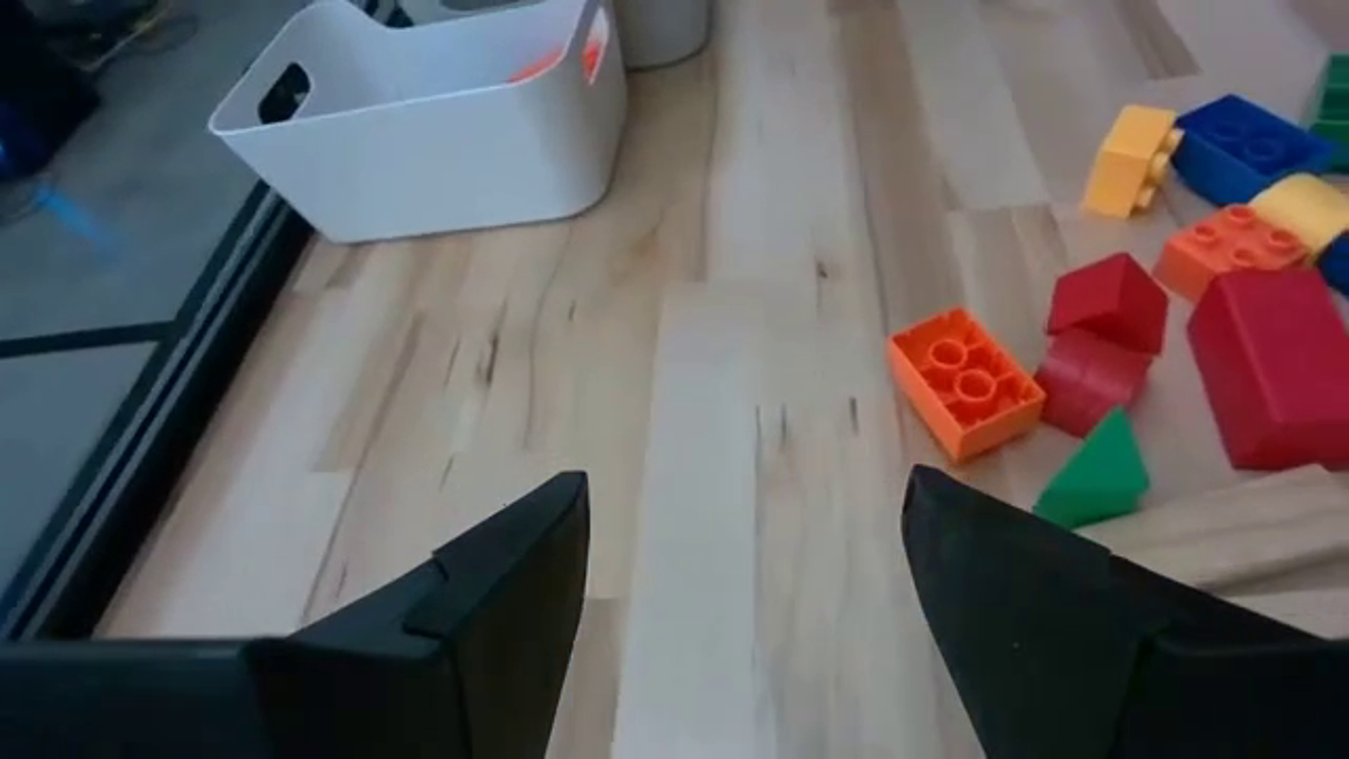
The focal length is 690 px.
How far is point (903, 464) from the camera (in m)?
0.24
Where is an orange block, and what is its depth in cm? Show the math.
Location: (976, 397)
Edge pixels: (923, 323), (1007, 439)
Size in pixels = √((1007 − 923)² + (439 − 323)²) = 143 px
Actual size ≈ 5.0 cm
Depth = focal length × actual size ÷ size in pixels = 690 × 5.0 ÷ 143 = 24.1 cm
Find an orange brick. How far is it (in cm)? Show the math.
Location: (1145, 138)
Edge pixels: (1100, 147), (1163, 176)
Size in pixels = √((1163 − 1100)² + (176 − 147)²) = 69 px
Actual size ≈ 2.7 cm
Depth = focal length × actual size ÷ size in pixels = 690 × 2.7 ÷ 69 = 27.0 cm
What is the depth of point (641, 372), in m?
0.29
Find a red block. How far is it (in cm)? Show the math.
Location: (1267, 327)
Edge pixels: (1266, 273), (1273, 469)
Size in pixels = √((1273 − 1266)² + (469 − 273)²) = 196 px
Actual size ≈ 6.5 cm
Depth = focal length × actual size ÷ size in pixels = 690 × 6.5 ÷ 196 = 22.9 cm
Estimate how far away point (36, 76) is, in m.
2.63
